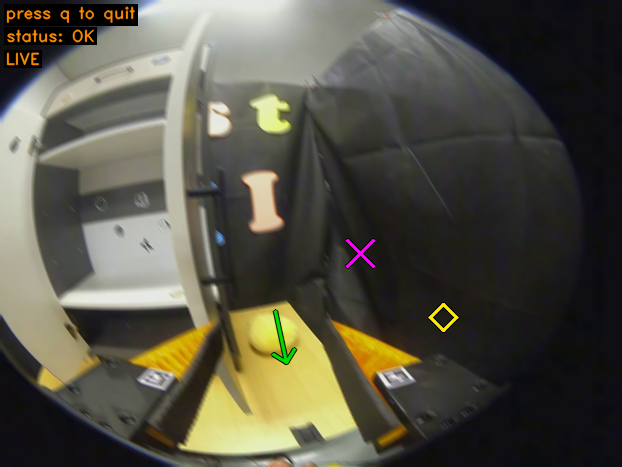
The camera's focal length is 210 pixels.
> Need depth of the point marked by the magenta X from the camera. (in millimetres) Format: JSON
{"value_mm": 812}
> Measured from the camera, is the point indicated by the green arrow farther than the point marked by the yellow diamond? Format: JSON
{"value": true}
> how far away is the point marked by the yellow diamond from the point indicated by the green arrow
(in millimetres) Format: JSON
{"value_mm": 488}
